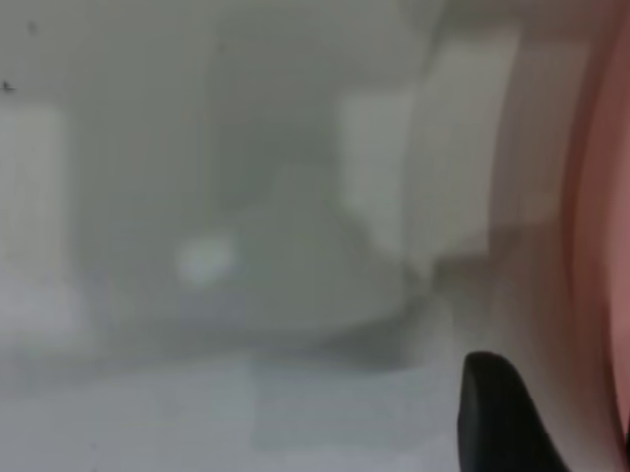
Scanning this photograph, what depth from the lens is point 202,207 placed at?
120mm

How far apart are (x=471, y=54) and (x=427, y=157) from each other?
0.067 feet

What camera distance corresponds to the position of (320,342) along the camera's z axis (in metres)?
0.13

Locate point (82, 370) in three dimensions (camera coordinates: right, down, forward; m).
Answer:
(-0.042, 0.024, 0.120)

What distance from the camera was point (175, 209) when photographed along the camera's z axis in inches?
4.66

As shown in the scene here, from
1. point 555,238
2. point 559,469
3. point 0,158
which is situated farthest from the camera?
point 555,238

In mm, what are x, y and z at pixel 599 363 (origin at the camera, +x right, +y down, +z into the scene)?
(56, 25, 131)

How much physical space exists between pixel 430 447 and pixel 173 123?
0.09 m

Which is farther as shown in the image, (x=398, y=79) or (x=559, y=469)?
(x=398, y=79)

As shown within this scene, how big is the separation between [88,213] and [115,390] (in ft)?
0.11

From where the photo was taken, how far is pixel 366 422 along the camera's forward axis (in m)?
0.14

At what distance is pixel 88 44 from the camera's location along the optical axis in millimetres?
109

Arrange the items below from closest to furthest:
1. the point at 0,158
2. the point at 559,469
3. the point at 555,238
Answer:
the point at 559,469 < the point at 0,158 < the point at 555,238

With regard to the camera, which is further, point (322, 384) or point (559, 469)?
point (322, 384)

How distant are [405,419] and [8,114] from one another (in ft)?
0.32

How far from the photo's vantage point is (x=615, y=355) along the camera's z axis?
12.9cm

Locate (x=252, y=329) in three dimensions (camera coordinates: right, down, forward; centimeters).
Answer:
(-1.2, 1.8, 12.7)

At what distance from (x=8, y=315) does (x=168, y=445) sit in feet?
0.13

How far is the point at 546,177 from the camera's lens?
131mm

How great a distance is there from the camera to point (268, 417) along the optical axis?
13.2 centimetres

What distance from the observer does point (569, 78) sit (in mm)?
127

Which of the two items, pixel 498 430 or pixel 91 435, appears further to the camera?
pixel 91 435

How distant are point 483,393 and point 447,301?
0.098ft
